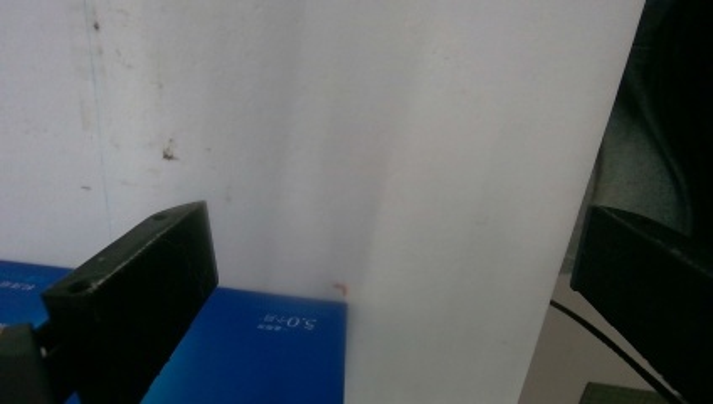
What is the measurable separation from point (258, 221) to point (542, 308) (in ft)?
0.670

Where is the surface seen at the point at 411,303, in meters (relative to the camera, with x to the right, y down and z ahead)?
(0.037, 0.070, 0.252)

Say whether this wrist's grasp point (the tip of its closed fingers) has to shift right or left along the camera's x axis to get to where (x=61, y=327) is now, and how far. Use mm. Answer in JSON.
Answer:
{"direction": "left", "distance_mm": 54}

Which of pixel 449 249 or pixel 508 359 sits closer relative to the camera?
pixel 449 249

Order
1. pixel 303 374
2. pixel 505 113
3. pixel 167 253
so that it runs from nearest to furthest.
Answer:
pixel 167 253, pixel 303 374, pixel 505 113

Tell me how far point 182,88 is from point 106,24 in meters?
0.049

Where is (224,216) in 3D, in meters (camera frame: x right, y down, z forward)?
(-0.084, 0.009, 0.230)

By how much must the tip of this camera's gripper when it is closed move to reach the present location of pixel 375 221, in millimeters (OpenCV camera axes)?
(2, 5, 119)

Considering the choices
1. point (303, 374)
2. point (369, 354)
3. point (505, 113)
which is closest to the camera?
point (303, 374)

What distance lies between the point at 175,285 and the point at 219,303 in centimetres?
17.0

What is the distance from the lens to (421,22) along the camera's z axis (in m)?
0.197

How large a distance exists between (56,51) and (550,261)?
32.3 centimetres

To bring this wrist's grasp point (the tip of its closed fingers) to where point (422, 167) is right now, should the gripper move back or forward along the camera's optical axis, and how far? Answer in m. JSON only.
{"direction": "forward", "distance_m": 0.108}

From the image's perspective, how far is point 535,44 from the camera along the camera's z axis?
200 mm

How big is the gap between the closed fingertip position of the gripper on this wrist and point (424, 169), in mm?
117

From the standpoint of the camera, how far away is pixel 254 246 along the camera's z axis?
23.7 cm

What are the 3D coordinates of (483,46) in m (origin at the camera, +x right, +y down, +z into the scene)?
(0.070, -0.086, 0.201)

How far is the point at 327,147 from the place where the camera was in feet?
0.714

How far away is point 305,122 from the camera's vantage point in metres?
0.213

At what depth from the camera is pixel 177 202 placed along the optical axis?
228 millimetres

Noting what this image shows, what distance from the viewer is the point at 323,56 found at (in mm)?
202

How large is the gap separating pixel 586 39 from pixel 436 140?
97 millimetres

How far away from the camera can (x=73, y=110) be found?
209 millimetres

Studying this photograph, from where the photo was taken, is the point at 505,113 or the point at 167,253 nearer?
the point at 167,253

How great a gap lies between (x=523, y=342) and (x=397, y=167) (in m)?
0.162

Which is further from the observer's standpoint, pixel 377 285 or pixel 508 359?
pixel 508 359

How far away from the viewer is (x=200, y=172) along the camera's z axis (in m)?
0.221
